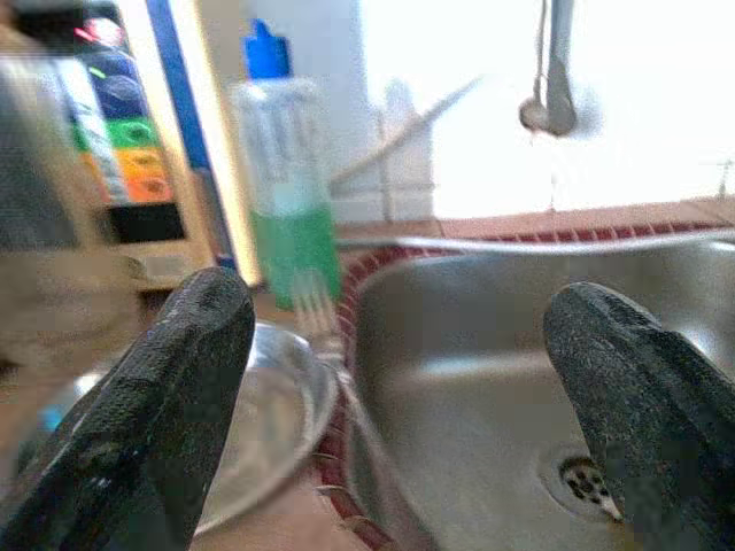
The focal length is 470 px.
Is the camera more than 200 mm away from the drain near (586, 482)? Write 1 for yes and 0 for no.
1
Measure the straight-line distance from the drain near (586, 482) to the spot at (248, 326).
About 397 mm
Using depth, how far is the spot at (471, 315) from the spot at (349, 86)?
About 269 mm
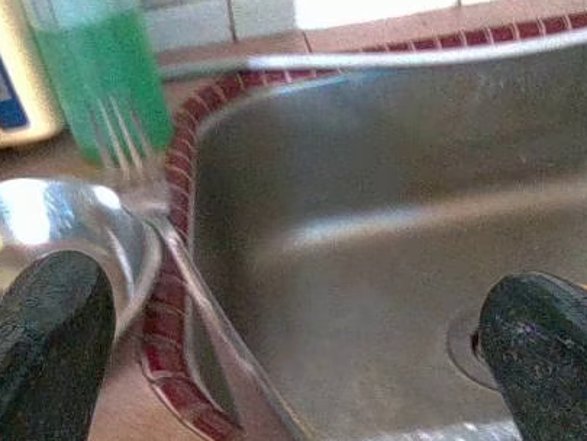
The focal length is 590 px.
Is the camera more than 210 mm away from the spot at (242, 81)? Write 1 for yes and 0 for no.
1
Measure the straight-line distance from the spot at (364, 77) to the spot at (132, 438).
About 328 mm
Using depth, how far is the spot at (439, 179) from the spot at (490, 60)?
About 99 mm
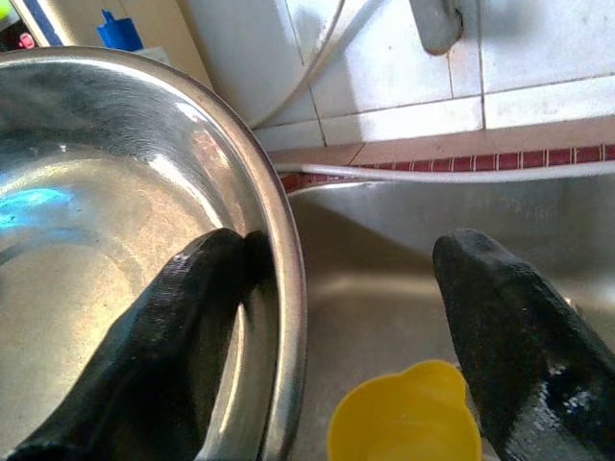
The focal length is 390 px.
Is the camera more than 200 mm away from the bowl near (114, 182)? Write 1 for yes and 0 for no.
0
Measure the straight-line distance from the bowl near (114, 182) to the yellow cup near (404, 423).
About 295 mm
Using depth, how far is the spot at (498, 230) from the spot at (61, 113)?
About 351 mm
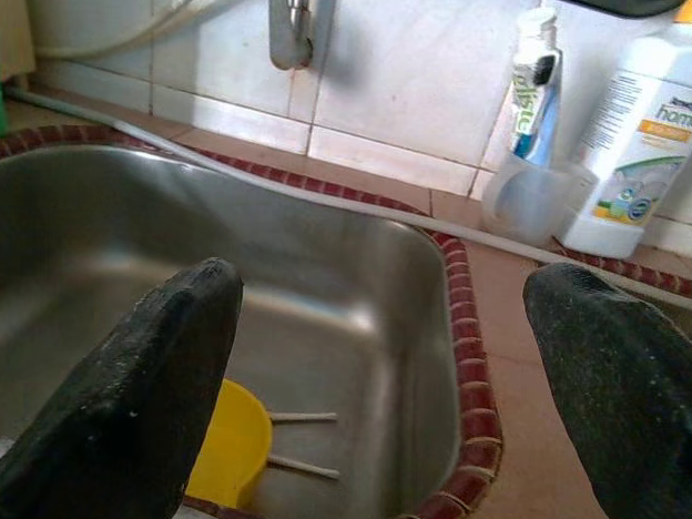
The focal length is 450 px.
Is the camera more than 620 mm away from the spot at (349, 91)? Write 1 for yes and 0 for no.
0
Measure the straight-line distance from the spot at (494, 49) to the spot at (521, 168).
About 139 mm
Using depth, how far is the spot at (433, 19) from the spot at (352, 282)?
About 274 mm
